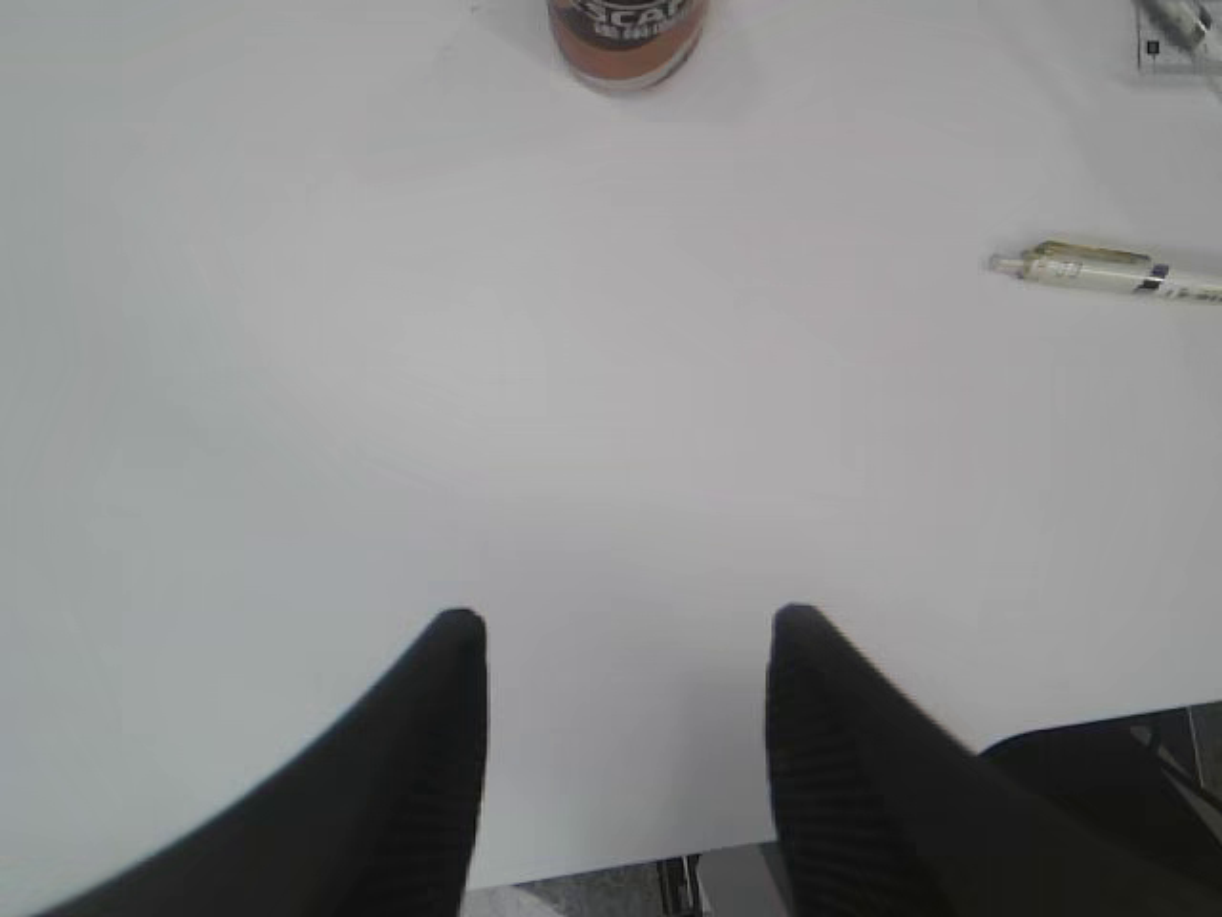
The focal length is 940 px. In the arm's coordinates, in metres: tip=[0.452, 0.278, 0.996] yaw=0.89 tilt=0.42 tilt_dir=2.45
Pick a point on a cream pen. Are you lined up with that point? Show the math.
Cream pen: at (1119, 274)
Where the gripper would land: (617, 546)
Gap right in the image ~ 0.183 m
Gap up in the image ~ 0.103 m
Image right, in the arm's axes = (cos(yaw), sin(yaw)) = (cos(0.89), sin(0.89)) = (0.629, 0.777)
Image up, in the arm's axes = (-sin(yaw), cos(yaw)) = (-0.777, 0.629)
Move = gap right * image right + gap up * image up = 0.183 * (0.629, 0.777) + 0.103 * (-0.777, 0.629) = (0.035, 0.207) m
Target = tip + move = (0.452, 0.278) + (0.035, 0.207) = (0.487, 0.485) m
Length of the move = sqrt(0.035**2 + 0.207**2) = 0.210 m
Lined up (within 0.02 m)? 0.210 >= 0.02, so no
